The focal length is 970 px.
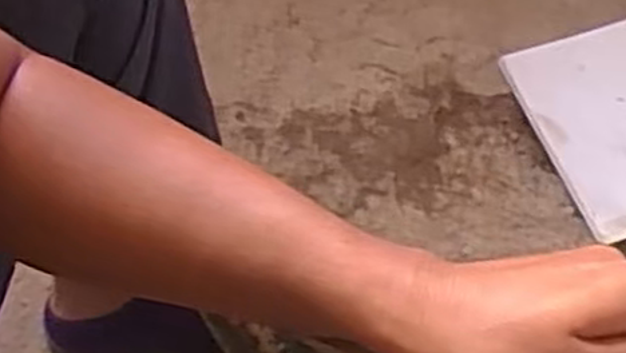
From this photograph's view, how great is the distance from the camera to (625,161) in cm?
95.5

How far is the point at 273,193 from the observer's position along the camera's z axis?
0.431 metres

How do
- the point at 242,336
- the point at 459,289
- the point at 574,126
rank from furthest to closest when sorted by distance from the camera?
the point at 574,126
the point at 242,336
the point at 459,289

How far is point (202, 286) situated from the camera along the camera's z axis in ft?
1.400

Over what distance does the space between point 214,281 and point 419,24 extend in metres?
0.652

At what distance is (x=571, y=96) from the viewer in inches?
38.84

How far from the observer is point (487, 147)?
96.8 centimetres

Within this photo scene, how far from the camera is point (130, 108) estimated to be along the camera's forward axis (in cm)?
46.0

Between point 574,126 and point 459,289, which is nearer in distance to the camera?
point 459,289

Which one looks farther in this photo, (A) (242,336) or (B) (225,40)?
(B) (225,40)

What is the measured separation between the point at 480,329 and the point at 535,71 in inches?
25.93

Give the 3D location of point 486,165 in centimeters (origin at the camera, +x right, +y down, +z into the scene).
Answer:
(17.3, -1.1, 95.8)

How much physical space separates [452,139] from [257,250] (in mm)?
580

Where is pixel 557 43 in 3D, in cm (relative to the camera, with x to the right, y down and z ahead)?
(25.8, -14.1, 101.1)

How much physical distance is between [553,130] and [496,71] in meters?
0.086

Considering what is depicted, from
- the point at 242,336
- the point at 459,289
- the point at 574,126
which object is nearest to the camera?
the point at 459,289

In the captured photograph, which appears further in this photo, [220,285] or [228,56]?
[228,56]

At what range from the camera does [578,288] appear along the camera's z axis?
1.237ft

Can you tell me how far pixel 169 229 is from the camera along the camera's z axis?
1.395ft

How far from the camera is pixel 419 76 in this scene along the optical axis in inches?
39.13

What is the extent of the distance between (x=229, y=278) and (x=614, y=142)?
64.6 cm

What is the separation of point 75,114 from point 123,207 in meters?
0.053

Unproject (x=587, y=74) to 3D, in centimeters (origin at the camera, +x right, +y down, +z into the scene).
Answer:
(28.7, -10.7, 99.6)
